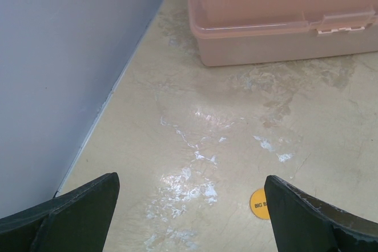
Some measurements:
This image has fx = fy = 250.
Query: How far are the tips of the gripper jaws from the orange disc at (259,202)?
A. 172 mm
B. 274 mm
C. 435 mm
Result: B
